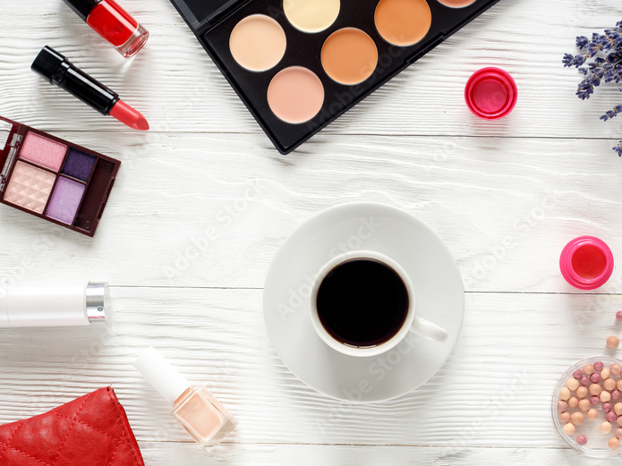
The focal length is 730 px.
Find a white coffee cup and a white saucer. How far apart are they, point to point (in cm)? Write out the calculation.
White coffee cup: pixel (398, 335), depth ≈ 43.4 cm
White saucer: pixel (387, 242), depth ≈ 45.9 cm
Gap in the image plane ≈ 5.7 cm
Depth gap = 45.9 − 43.4 = 2.5 cm
Straight-line distance = √(gap in the image plane² + depth gap²) = √(5.7² + 2.5²) = 6.2 cm
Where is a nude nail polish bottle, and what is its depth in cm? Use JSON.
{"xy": [187, 401], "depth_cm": 48.5}
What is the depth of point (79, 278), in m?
0.50
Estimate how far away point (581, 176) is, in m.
0.51
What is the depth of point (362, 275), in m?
0.44
